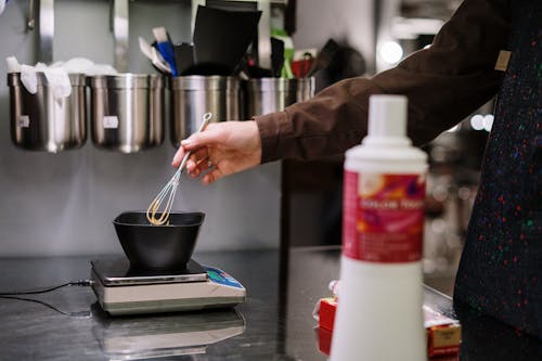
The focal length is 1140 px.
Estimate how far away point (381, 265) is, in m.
1.178
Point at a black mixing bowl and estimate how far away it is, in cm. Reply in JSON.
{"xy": [158, 240], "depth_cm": 158.2}
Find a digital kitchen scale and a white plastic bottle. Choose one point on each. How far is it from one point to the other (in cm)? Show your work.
Digital kitchen scale: pixel (163, 288), depth: about 157.8 cm
White plastic bottle: pixel (383, 243), depth: about 117.6 cm
Gap across the image: about 27.8 cm
Depth gap = 157.8 - 117.6 = 40.2 cm
Total distance = sqrt(gap across the image^2 + depth gap^2) = sqrt(27.8^2 + 40.2^2) = 48.9 cm
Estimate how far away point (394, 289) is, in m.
1.183
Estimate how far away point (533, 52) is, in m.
1.555
